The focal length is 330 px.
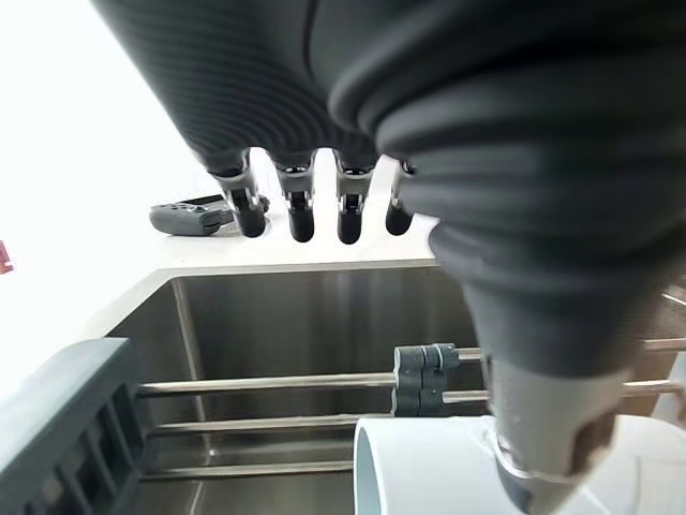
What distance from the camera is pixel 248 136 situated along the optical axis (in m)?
0.09

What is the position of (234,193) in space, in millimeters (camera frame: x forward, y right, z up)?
(155, -52, 38)

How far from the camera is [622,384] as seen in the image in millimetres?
67

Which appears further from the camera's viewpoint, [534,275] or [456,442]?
[456,442]

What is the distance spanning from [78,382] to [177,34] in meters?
0.14

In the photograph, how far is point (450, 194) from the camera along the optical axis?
0.06 metres

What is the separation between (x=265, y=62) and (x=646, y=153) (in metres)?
0.06

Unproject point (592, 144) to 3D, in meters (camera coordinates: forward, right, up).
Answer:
(0.044, 0.033, 0.018)

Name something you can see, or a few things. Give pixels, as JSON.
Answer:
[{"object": "cup", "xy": [428, 468]}]

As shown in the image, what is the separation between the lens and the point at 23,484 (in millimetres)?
104

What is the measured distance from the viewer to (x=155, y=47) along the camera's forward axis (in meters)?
0.06

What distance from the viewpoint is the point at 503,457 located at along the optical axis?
0.277ft

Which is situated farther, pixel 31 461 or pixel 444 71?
pixel 31 461

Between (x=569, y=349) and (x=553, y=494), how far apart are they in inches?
1.84

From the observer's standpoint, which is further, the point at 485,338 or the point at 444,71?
the point at 485,338

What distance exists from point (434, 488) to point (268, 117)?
0.10m

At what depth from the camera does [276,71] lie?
6.6 centimetres

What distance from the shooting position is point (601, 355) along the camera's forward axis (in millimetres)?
61
